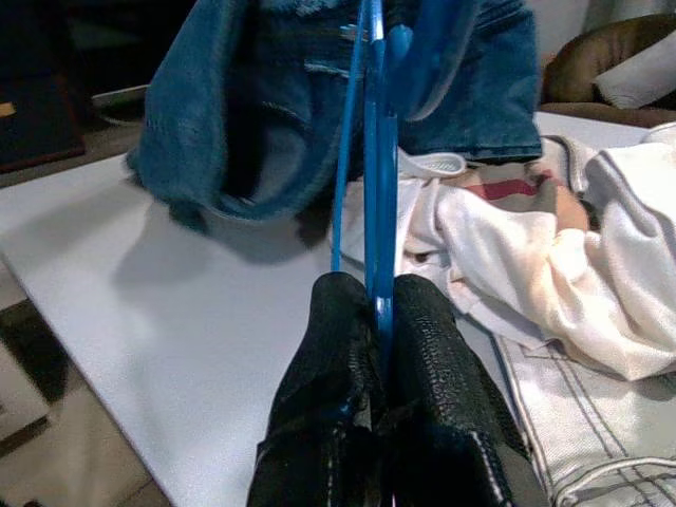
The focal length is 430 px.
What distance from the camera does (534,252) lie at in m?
0.250

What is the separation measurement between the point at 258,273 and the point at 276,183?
0.069 m

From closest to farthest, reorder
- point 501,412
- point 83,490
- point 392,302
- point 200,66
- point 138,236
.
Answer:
point 501,412 < point 392,302 < point 200,66 < point 138,236 < point 83,490

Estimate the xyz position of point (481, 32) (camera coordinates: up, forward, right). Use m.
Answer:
(0.162, 0.313, 0.105)

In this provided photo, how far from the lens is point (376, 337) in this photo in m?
0.078

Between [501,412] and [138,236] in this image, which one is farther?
[138,236]

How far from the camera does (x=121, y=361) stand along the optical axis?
0.254m

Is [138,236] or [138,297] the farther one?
[138,236]

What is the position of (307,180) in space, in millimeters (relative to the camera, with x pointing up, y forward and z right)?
(52, 305, -21)

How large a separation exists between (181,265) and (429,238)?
0.623 feet

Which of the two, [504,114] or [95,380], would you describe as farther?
[504,114]

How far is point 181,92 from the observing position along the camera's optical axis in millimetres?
303

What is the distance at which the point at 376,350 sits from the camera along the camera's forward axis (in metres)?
0.075

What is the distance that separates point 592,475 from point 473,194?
170 millimetres

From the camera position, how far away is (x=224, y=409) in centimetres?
22.5

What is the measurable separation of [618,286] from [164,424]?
25.0 cm

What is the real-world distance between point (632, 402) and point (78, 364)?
0.978 ft

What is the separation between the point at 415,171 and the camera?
1.028ft

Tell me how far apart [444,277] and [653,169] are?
0.474 ft

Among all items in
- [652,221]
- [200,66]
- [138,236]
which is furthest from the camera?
[138,236]

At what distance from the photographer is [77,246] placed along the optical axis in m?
0.360

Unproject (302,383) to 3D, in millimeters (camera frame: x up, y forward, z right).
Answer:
(-19, 64, -5)

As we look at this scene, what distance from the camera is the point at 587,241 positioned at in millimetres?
251
